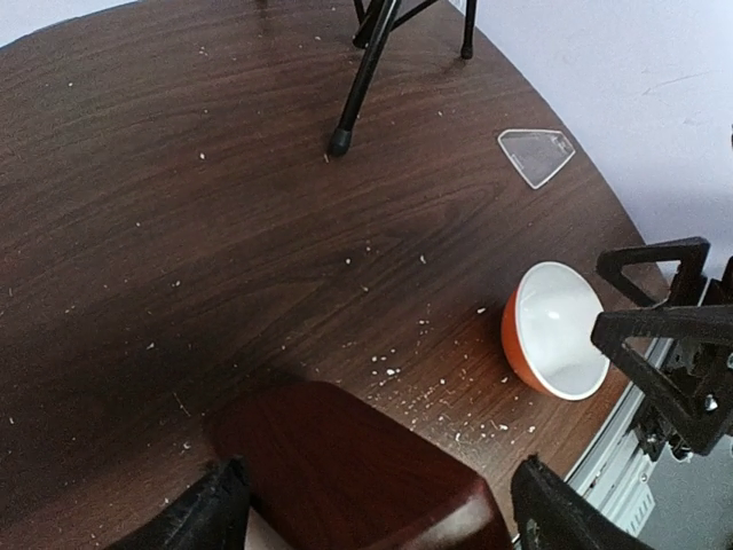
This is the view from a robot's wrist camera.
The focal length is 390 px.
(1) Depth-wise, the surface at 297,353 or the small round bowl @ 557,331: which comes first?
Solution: the surface at 297,353
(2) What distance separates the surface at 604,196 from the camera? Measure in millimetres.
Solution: 489 mm
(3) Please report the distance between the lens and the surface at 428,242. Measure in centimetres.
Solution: 33.6 cm
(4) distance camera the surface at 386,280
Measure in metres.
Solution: 0.307 m
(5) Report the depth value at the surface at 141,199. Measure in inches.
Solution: 10.0 in
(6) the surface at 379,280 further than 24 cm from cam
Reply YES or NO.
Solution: YES
